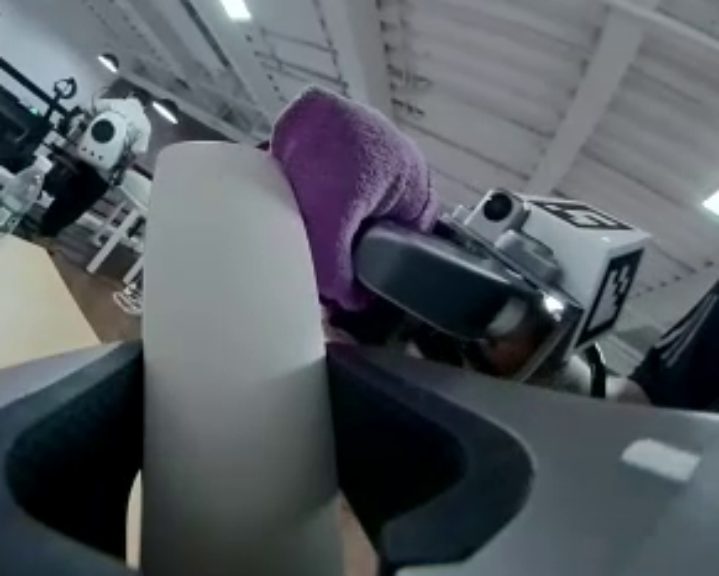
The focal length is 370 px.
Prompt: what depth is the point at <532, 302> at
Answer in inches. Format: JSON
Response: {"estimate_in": 6.0}

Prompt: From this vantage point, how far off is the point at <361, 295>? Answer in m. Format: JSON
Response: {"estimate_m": 0.139}

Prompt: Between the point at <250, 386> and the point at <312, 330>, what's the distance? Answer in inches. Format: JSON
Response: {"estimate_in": 0.9}

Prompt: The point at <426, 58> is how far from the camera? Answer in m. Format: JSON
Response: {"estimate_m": 2.532}

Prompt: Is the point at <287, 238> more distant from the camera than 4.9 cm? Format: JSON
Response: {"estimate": true}

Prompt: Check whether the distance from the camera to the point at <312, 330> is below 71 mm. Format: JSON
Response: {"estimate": false}

